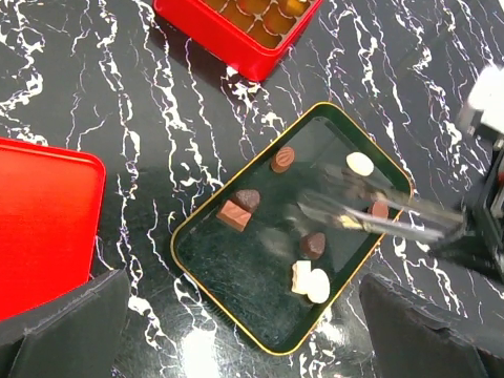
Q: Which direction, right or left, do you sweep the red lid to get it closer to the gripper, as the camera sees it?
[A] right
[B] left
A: A
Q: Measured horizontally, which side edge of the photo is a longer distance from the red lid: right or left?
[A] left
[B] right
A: B
